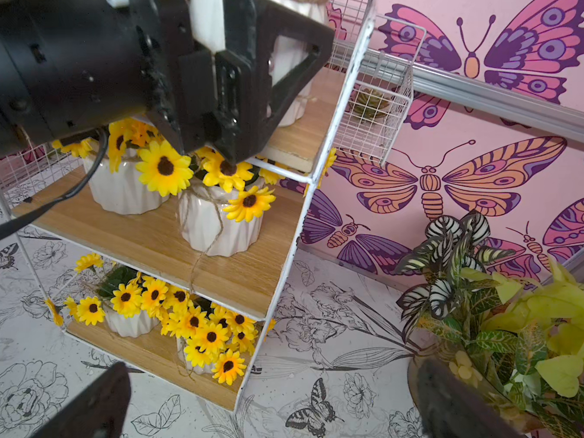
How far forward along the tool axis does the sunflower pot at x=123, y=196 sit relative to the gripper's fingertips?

I'd say 225 millimetres.

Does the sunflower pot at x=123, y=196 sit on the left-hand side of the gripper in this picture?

Yes

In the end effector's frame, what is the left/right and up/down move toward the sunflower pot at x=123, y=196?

Move 165 millimetres to the left and 39 millimetres down.

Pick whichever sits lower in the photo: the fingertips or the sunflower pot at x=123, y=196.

In the photo, the fingertips appear lower than the sunflower pot at x=123, y=196.

